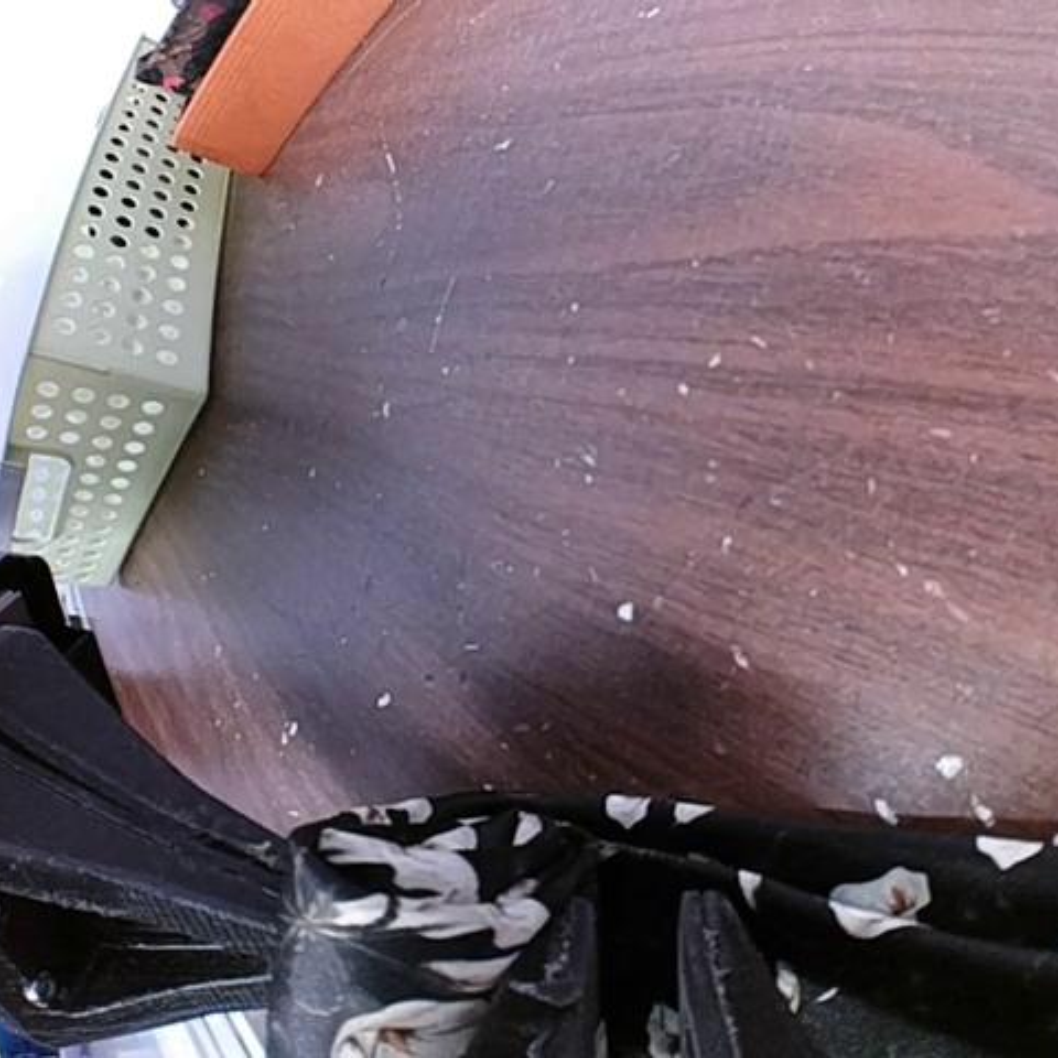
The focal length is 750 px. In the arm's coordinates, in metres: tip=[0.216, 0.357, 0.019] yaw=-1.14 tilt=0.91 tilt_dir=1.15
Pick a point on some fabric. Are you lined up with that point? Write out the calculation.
Fabric: pixel (470, 924)
Spot straight below the gripper: (637, 926)
Offset right in the image ≈ -0.003 m
Offset up in the image ≈ 0.005 m
Image right, in the arm's axes = (cos(yaw), sin(yaw)) = (cos(-1.14), sin(-1.14)) = (0.418, -0.909)
Image up, in the arm's axes = (-sin(yaw), cos(yaw)) = (0.909, 0.418)
Move = offset right × image right + offset up × image up = -0.003 × (0.418, -0.909) + 0.005 × (0.909, 0.418) = (0.003, 0.005) m
New position = tip + move = (0.216, 0.357) + (0.003, 0.005) = (0.219, 0.362) m
Distance to move = √(0.003² + 0.005²) = 0.006 m
Lined up (within 0.02 m)? 0.006 < 0.02, so yes
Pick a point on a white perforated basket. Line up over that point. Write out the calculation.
White perforated basket: pixel (113, 386)
Spot straight below the gripper: (637, 926)
Offset right in the image ≈ -0.233 m
Offset up in the image ≈ 0.144 m
Image right, in the arm's axes = (cos(yaw), sin(yaw)) = (cos(-1.14), sin(-1.14)) = (0.418, -0.909)
Image up, in the arm's axes = (-sin(yaw), cos(yaw)) = (0.909, 0.418)
Move = offset right × image right + offset up × image up = -0.233 × (0.418, -0.909) + 0.144 × (0.909, 0.418) = (0.034, 0.272) m
New position = tip + move = (0.216, 0.357) + (0.034, 0.272) = (0.250, 0.629) m
Distance to move = √(0.034² + 0.272²) = 0.274 m
Already lined up (within 0.02 m)? 0.274 ≥ 0.02, so no
